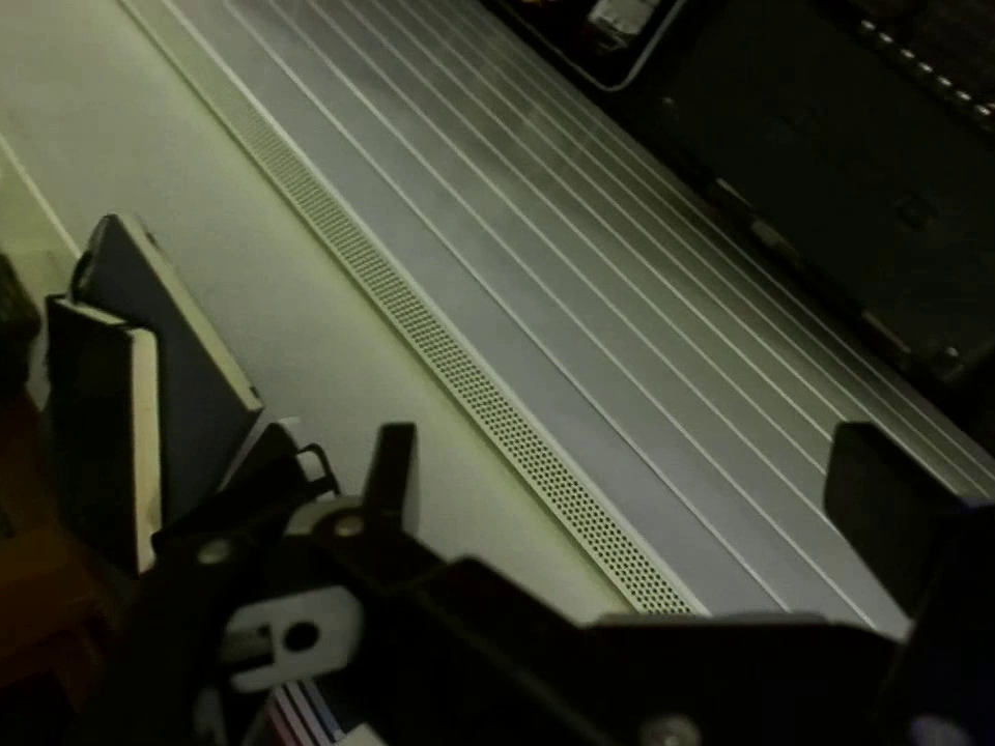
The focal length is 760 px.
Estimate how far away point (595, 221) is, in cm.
81.5
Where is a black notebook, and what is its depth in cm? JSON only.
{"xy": [100, 348], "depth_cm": 40.6}
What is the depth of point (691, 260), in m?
0.88
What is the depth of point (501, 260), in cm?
63.1
